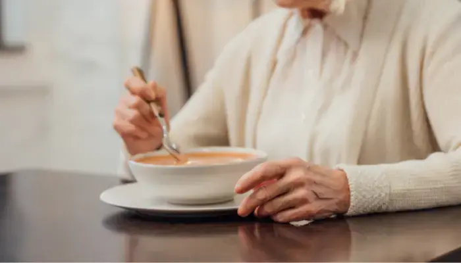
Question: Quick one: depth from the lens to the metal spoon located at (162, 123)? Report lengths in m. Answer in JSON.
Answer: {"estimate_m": 1.268}

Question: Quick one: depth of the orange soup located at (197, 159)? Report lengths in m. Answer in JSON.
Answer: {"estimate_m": 1.157}

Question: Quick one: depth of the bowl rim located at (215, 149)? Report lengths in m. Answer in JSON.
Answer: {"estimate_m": 1.166}

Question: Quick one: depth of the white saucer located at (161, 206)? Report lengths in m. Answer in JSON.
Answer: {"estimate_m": 1.036}

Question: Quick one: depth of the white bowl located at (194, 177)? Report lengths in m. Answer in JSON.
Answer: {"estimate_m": 1.022}

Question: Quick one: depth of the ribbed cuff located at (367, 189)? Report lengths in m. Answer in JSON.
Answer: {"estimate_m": 1.030}

